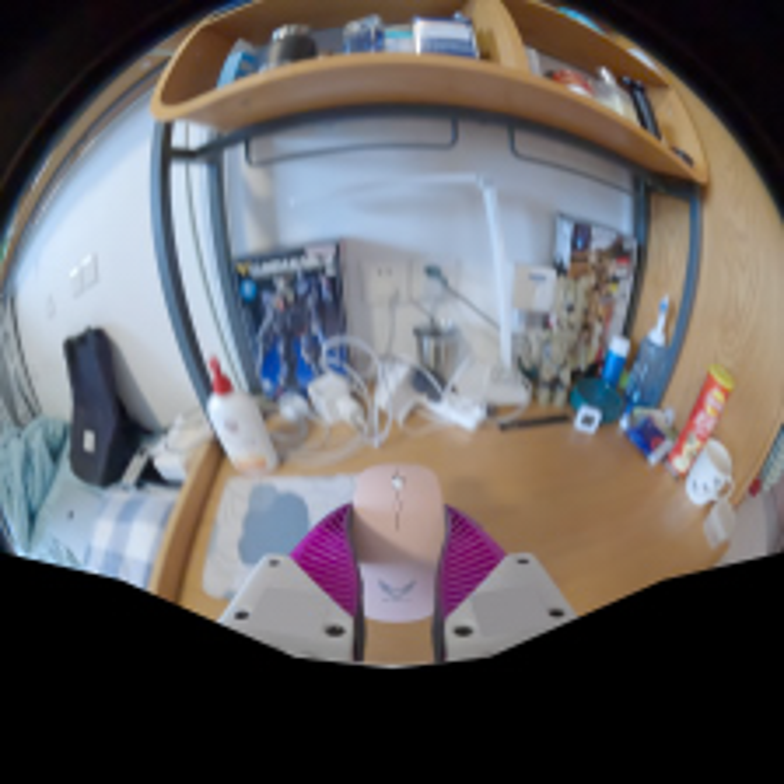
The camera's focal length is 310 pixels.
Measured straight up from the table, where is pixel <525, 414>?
0.0 cm

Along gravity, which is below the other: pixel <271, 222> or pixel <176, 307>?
Pixel <176, 307>

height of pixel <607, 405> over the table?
2.1 cm

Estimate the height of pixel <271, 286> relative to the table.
24.7 cm

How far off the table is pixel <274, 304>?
21.2 cm

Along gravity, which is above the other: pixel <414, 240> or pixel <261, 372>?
Pixel <414, 240>

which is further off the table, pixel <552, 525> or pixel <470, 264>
Pixel <470, 264>

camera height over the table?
37.1 cm

